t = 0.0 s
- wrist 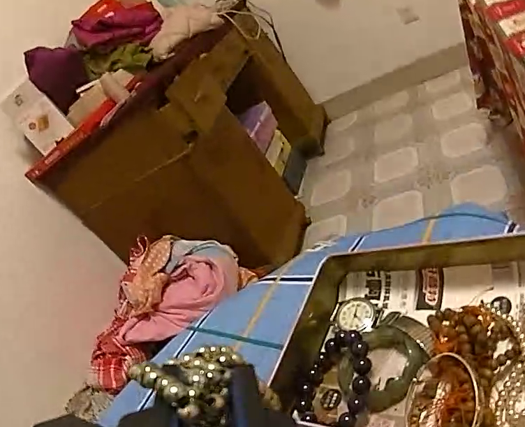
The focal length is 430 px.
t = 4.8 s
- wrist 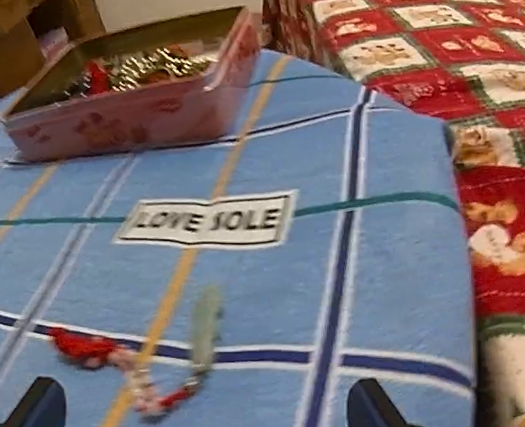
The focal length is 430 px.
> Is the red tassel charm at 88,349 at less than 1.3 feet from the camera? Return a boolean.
True
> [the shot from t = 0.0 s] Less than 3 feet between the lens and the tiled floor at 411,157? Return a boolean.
False
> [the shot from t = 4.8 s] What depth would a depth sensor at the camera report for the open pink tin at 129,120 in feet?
1 foot.
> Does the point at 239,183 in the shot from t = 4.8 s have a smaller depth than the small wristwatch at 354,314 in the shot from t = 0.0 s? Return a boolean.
True
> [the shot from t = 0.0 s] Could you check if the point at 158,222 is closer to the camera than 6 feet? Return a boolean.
True
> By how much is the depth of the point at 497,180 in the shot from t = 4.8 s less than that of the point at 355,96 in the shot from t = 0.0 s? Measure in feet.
6 feet.
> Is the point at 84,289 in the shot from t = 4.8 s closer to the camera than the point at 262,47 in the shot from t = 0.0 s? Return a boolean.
True
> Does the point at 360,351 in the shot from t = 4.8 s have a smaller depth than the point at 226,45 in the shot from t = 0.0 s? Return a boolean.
True
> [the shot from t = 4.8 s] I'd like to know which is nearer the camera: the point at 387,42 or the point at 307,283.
The point at 307,283.
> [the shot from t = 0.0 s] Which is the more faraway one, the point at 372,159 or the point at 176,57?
The point at 372,159.
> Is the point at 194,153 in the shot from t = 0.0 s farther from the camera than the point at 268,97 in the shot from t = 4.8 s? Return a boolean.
True
